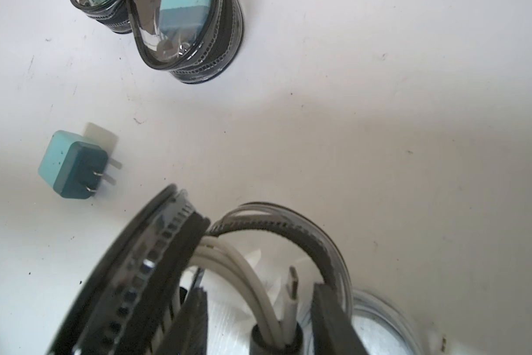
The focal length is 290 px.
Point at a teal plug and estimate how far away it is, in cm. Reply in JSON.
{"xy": [72, 166], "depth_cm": 22.7}
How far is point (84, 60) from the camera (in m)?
0.288
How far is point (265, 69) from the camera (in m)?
0.199
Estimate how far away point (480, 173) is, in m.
0.139
